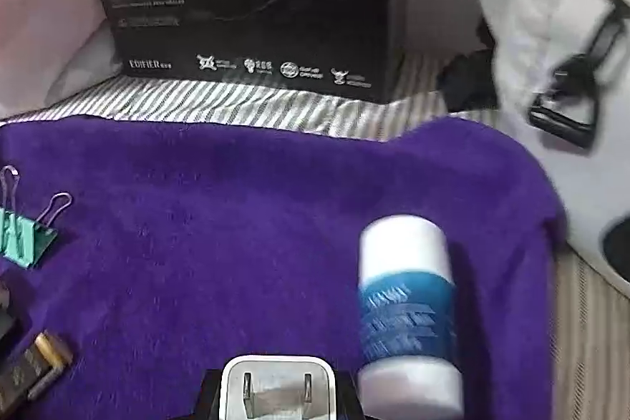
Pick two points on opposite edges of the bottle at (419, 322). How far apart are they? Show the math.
Physical size ~ 3.4 cm
Endpoints: (359, 326), (455, 321)
Size in the image = sqrt((455 - 359)**2 + (326 - 321)**2) = 96 px
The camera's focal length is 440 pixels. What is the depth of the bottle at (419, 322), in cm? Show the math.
Distance = focal length * physical size / size in the image = 440 * 3.4 / 96 = 15.6 cm
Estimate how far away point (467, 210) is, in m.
0.184
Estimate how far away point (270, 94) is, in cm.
29.1
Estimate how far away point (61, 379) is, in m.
0.179
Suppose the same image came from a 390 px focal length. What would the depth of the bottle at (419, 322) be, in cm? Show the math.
Distance = focal length * physical size / size in the image = 390 * 3.4 / 96 = 13.8 cm
